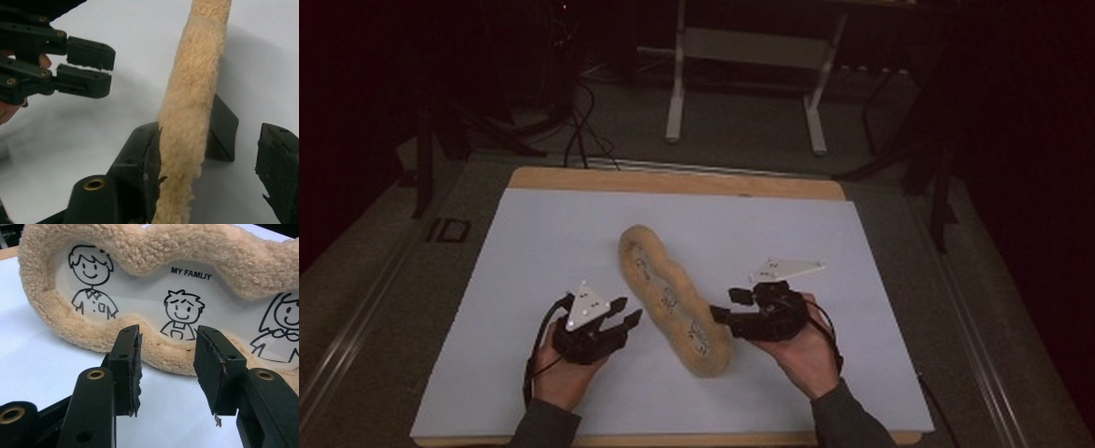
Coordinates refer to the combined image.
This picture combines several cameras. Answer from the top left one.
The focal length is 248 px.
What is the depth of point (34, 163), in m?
0.28
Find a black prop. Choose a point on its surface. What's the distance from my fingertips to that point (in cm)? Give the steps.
Where the fingertips would meet: pixel (204, 146), depth ≈ 11.2 cm
Black prop: pixel (223, 129), depth ≈ 24.0 cm
Ahead = object depth - fingertip depth = 24.0 - 11.2 = 12.8 cm
Right of the fingertips ≈ 2.8 cm
Down from the fingertips ≈ -0.9 cm
Total distance = sqrt(ahead^2 + right^2 + down^2) = sqrt(12.8^2 + 2.8^2 + (-0.9)^2) = 13.1 cm
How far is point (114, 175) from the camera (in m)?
0.07
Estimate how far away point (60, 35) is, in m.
0.21
